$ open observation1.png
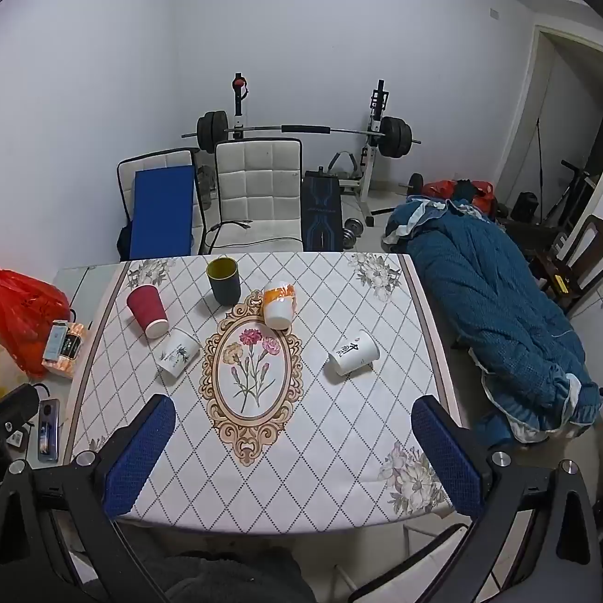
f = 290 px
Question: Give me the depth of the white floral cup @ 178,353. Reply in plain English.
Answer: Measured from the camera, the white floral cup @ 178,353 is 55.3 centimeters away.

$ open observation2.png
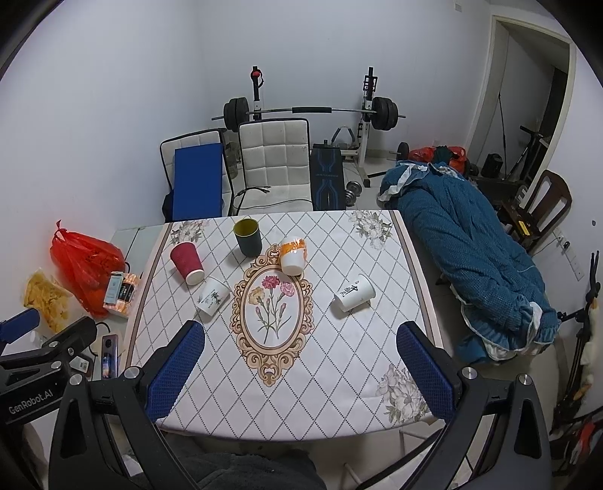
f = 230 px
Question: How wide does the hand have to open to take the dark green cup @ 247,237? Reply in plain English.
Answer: The dark green cup @ 247,237 is approximately 6.8 centimeters in width.

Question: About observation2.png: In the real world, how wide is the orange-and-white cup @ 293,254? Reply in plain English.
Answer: A grasp on the orange-and-white cup @ 293,254 requires a jaw opening of about 7.4 centimeters.

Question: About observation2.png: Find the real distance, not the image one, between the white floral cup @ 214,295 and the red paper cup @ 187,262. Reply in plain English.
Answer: The distance separating the white floral cup @ 214,295 and the red paper cup @ 187,262 is roughly 14.0 centimeters.

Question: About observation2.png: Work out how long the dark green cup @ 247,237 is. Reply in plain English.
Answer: Along its longest axis, the dark green cup @ 247,237 measures 12.5 centimeters.

